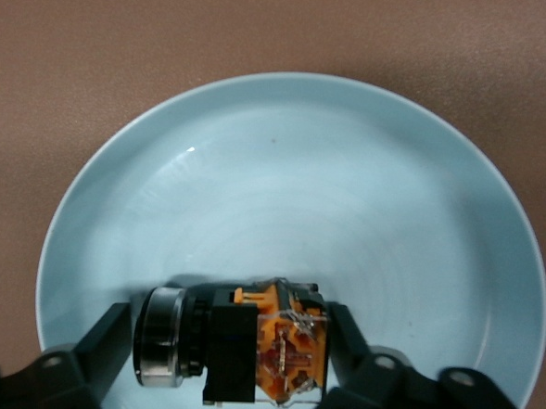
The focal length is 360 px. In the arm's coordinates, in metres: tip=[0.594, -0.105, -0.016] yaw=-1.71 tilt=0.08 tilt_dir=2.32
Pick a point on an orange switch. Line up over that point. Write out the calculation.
Orange switch: pixel (267, 353)
Spot straight below the gripper: (229, 326)
Error right in the image ≈ 0.018 m
Error up in the image ≈ 0.012 m, after correcting for the viewing angle (in raw pixels, the point is below the landing spot)
Image right, in the arm's axes = (cos(yaw), sin(yaw)) = (cos(-1.71), sin(-1.71)) = (-0.139, -0.990)
Image up, in the arm's axes = (-sin(yaw), cos(yaw)) = (0.990, -0.139)
Move = error right · image right + error up · image up = 0.018 · (-0.139, -0.990) + 0.012 · (0.990, -0.139) = (0.009, -0.019) m
Target = tip + move = (0.594, -0.105) + (0.009, -0.019) = (0.603, -0.124) m
Length of the move = √(0.009² + (-0.019)²) = 0.021 m
Lined up already (within 0.02 m)? 0.021 ≥ 0.02, so no
